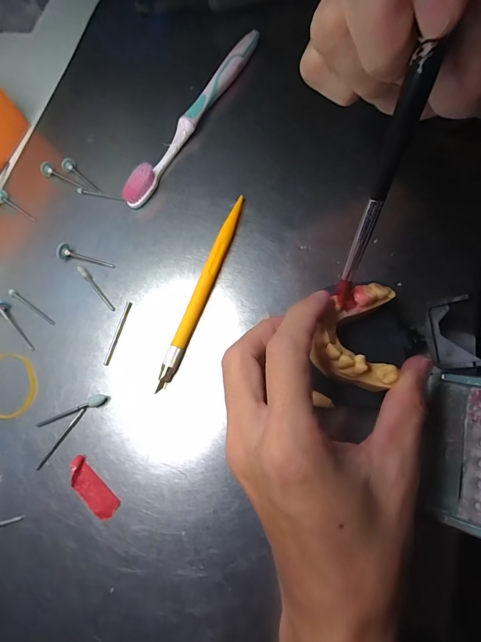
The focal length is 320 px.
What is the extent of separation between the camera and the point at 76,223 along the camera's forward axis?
0.785ft

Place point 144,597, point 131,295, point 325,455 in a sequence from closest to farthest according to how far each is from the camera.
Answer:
point 325,455, point 144,597, point 131,295

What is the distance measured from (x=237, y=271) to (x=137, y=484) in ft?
0.469

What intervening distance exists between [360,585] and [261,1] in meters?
0.411

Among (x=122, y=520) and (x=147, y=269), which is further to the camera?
(x=147, y=269)

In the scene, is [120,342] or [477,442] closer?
[477,442]

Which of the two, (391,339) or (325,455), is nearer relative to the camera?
(325,455)

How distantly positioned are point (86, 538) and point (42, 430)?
6.8 centimetres

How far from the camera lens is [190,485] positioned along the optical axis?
0.180m

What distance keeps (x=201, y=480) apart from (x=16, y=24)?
0.458 metres

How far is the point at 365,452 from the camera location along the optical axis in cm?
12.8

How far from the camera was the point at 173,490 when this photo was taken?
0.591ft

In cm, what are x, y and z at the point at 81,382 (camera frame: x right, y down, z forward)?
(-10.2, 3.9, 20.3)

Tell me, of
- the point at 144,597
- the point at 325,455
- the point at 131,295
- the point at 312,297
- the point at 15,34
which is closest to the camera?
the point at 325,455

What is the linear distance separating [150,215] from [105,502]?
0.622 ft

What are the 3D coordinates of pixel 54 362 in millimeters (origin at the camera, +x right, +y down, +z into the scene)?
(-123, 27, 210)

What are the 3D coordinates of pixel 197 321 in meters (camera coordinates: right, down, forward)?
(-0.028, 0.000, 0.205)

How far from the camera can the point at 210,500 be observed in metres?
0.176

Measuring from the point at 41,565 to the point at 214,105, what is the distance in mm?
333

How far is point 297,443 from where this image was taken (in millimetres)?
112

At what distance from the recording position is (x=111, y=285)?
221mm

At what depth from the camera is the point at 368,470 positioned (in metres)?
0.124

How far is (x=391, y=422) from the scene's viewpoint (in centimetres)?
13.6
